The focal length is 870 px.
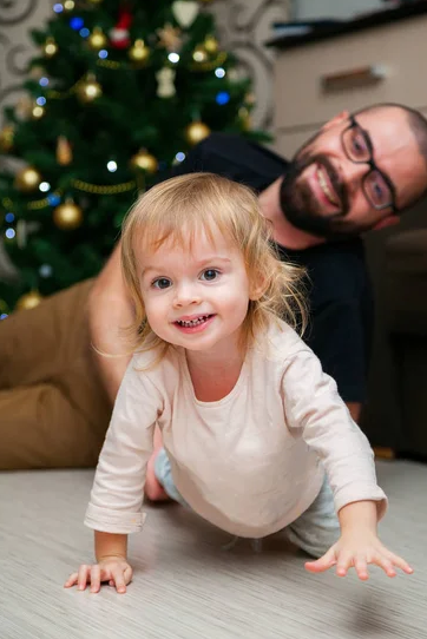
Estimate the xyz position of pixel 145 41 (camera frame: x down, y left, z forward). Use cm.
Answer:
(-80, 20, 253)

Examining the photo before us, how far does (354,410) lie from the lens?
4.43 ft

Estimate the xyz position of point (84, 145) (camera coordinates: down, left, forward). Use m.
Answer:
(-0.50, 0.37, 2.51)

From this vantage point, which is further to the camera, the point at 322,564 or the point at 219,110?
the point at 219,110

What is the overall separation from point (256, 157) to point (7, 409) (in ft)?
2.20

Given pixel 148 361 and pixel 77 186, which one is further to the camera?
pixel 77 186

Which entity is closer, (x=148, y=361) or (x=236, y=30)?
(x=148, y=361)

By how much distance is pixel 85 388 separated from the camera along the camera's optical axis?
161 centimetres

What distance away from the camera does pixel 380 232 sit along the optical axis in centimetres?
189

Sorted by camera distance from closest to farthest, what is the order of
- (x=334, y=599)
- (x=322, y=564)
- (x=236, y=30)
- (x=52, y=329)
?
(x=322, y=564) → (x=334, y=599) → (x=52, y=329) → (x=236, y=30)

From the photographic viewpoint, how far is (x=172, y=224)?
893mm

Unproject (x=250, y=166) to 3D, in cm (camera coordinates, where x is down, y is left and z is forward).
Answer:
(-28, -7, 162)

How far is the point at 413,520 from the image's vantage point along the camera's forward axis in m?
1.27

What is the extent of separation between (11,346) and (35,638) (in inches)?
43.2

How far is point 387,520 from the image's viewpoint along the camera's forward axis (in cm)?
126

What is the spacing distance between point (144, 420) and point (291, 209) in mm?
566

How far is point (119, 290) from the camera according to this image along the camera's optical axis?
4.83 feet

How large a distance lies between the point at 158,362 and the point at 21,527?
391 millimetres

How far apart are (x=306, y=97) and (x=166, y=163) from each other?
1.61 ft

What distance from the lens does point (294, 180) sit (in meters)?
1.43

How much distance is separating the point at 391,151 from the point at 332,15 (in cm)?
193

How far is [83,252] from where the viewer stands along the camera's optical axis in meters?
2.48

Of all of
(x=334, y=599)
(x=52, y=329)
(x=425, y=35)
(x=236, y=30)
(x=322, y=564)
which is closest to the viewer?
(x=322, y=564)
